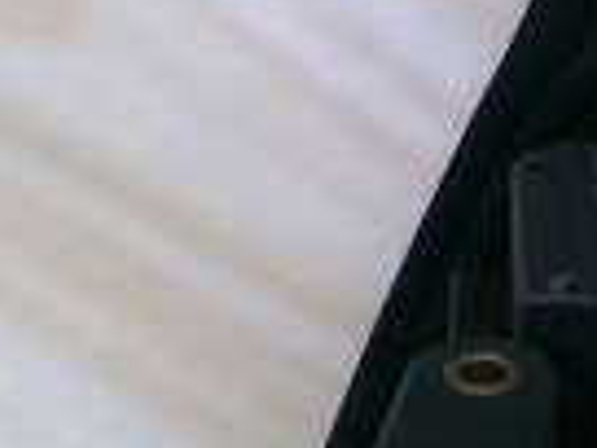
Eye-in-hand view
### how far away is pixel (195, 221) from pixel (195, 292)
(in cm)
0.9 cm

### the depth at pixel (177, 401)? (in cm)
11.7 cm

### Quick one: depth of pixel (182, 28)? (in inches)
5.2 in

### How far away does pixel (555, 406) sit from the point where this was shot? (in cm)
6.6 cm

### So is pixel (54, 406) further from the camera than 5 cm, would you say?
yes

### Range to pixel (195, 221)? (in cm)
12.3 cm

